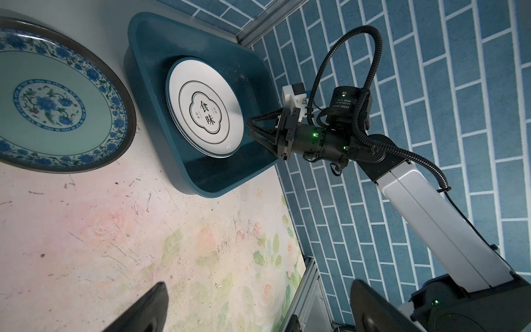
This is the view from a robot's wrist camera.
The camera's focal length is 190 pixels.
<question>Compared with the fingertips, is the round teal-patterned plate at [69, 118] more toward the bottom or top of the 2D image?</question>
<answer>Top.</answer>
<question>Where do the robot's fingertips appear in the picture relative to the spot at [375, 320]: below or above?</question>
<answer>Above.</answer>
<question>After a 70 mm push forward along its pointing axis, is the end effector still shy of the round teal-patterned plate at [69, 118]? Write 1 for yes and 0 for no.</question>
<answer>1</answer>
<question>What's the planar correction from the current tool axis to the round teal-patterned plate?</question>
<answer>217 mm to the left and 53 mm up.</answer>
